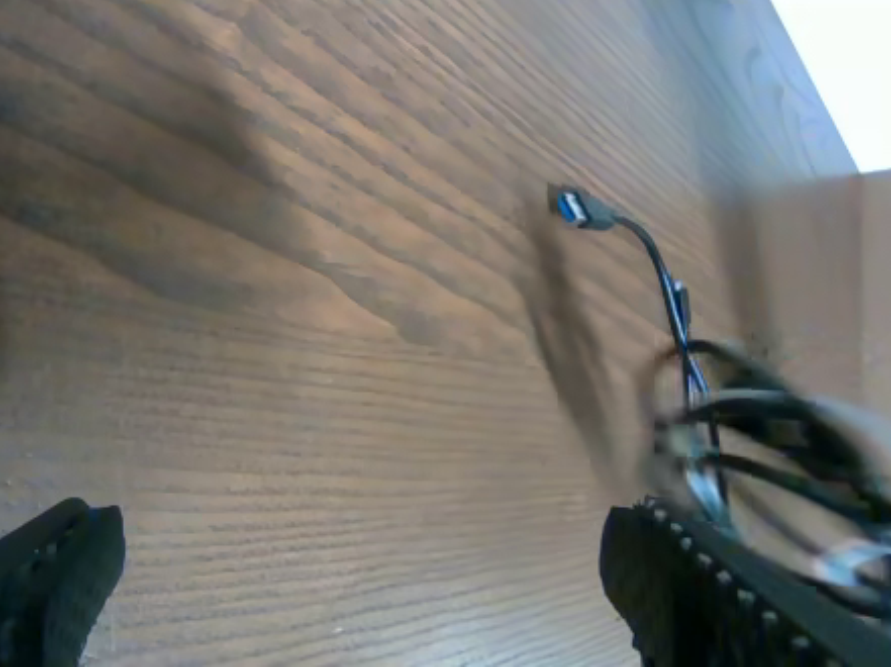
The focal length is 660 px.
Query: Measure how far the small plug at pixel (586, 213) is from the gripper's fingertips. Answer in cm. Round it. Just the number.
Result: 24
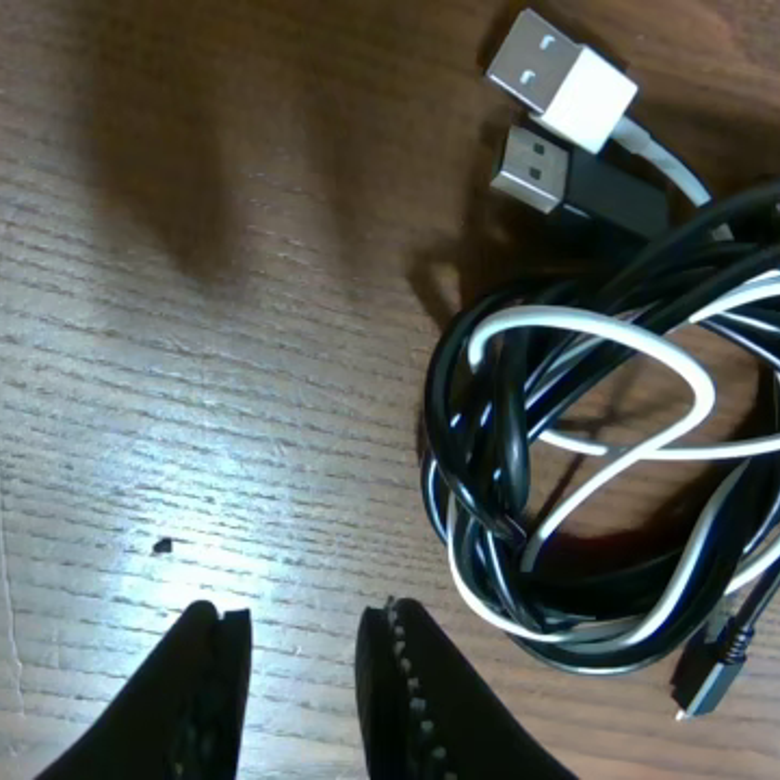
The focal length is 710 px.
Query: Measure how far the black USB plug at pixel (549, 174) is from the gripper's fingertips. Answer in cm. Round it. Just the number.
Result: 9
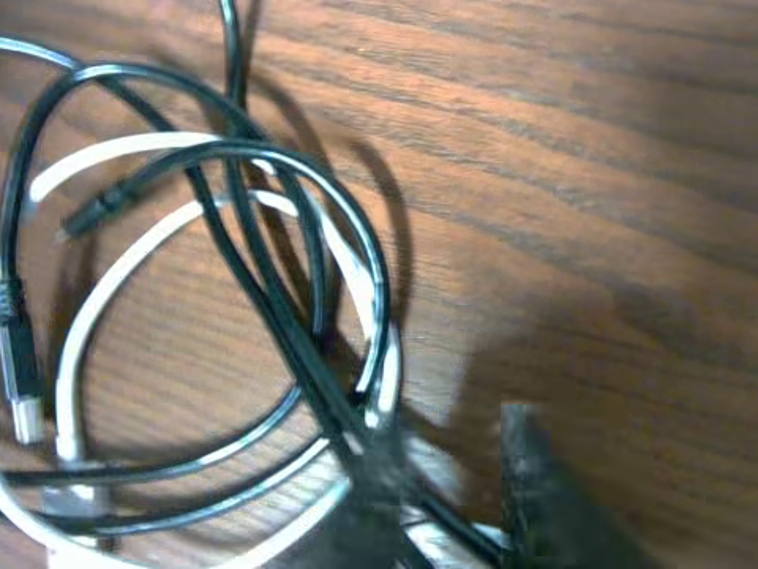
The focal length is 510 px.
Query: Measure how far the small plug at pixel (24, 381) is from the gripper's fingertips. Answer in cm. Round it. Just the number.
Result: 12
